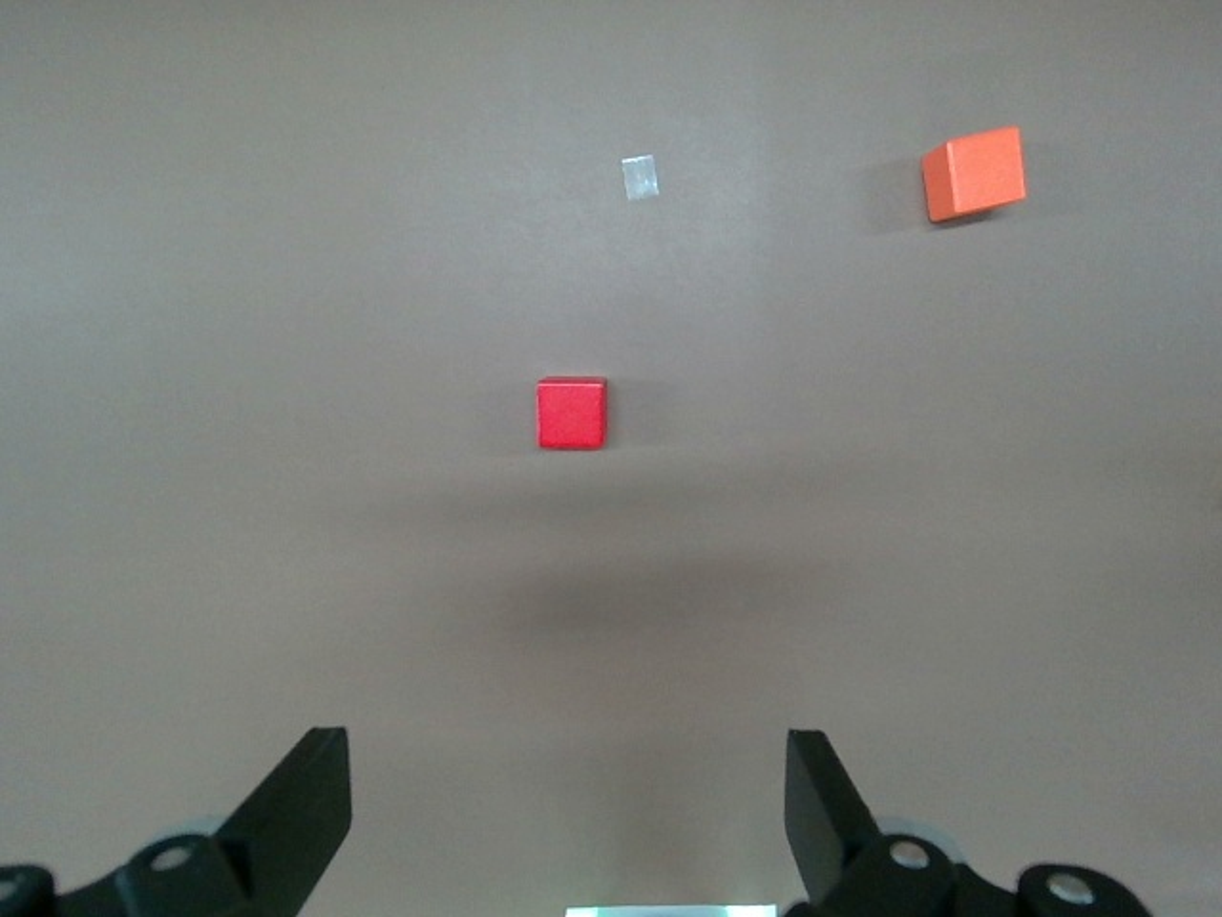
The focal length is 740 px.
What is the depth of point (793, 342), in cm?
57.9
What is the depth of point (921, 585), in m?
0.612
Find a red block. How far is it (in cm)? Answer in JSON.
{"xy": [569, 400], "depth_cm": 54.2}
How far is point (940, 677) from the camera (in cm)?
62.7
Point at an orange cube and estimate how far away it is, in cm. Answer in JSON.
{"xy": [974, 172], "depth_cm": 50.8}
